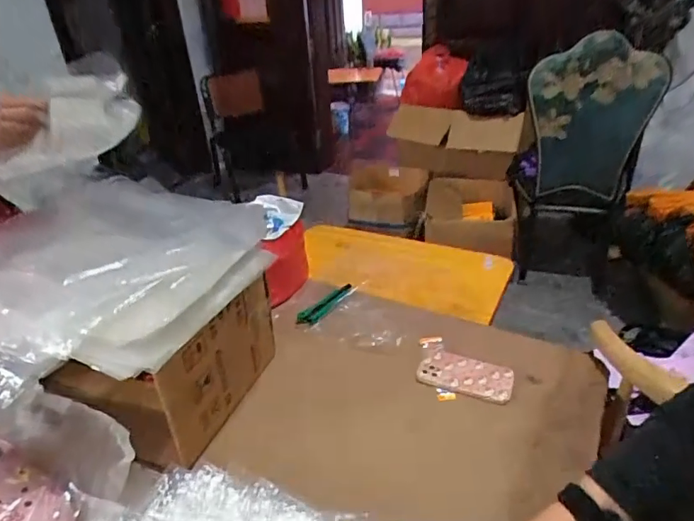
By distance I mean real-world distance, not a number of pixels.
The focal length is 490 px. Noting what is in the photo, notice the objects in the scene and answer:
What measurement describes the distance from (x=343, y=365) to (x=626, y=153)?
1.333 meters

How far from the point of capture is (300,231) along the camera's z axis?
3.604 feet

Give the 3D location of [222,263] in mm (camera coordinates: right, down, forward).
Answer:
(-177, 5, 693)

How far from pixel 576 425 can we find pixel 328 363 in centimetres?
42.6

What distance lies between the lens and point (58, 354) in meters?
0.579

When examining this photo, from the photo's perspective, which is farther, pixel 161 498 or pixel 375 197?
pixel 375 197

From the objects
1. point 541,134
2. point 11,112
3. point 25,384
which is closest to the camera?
point 25,384

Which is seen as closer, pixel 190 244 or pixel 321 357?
pixel 190 244

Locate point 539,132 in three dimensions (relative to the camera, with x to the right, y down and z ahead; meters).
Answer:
(0.655, -0.436, 1.658)

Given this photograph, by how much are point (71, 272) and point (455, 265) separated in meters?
0.808

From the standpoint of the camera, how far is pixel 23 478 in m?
0.638

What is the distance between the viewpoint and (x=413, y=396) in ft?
3.025

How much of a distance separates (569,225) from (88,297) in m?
1.727

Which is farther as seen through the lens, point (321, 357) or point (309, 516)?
point (321, 357)

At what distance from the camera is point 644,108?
158.3 centimetres

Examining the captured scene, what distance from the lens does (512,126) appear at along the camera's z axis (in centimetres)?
209.9

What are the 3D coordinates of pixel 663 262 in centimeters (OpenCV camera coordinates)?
(98.3, 0.8, 151.8)

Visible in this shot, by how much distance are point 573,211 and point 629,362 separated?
114.1 centimetres

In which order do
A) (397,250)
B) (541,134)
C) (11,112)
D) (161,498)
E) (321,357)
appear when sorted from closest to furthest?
(161,498), (11,112), (321,357), (397,250), (541,134)

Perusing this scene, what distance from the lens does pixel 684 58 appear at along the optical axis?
1848 mm

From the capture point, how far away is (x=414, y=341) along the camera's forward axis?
0.925m

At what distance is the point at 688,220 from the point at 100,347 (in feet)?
5.438

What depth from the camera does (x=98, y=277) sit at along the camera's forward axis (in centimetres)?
59.8
